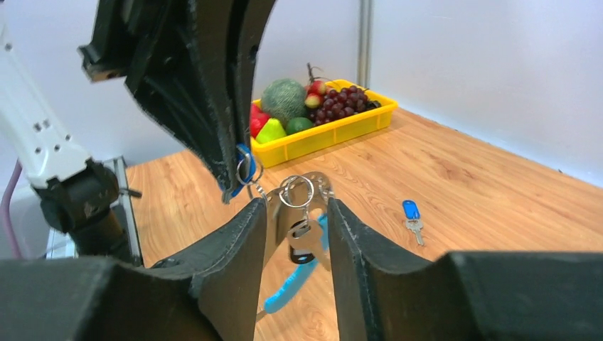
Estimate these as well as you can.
Let me know the depth of the point at (602,186).

530 millimetres

Tell me the distance from the viewpoint to the point at (199,179).

631 millimetres

please estimate depth for the point at (358,195)

552 millimetres

Which would the camera see as farther away: the point at (153,231) or the point at (448,36)?

the point at (448,36)

What is the depth value of the point at (601,155)?

526 millimetres

Q: distance between the point at (153,231) and the point at (448,36)?

740 millimetres

Tell me how far into the scene the point at (35,252) sits, measured from the camera.

484 millimetres

Using depth, how far is the point at (35,252) from the point at (358,195)?

541 millimetres

